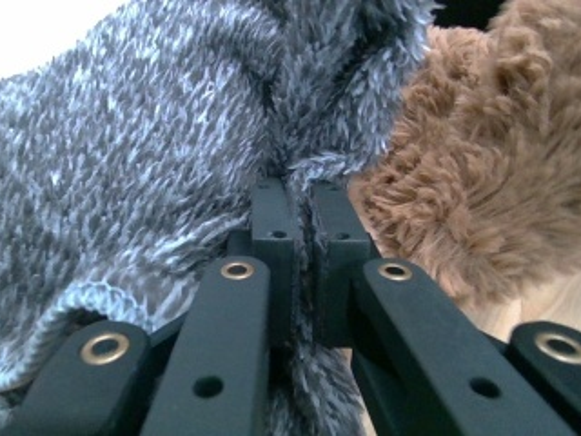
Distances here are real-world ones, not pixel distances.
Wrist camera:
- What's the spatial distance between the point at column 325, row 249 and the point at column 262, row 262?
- approx. 1.4cm
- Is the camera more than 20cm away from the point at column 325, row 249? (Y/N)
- N
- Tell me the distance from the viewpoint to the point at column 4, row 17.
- approx. 29.2cm
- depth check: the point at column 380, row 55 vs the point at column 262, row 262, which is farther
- the point at column 380, row 55
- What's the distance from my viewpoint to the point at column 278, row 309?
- approx. 8.7cm
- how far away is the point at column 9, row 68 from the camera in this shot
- approx. 26.1cm
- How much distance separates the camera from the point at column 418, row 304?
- approx. 6.6cm
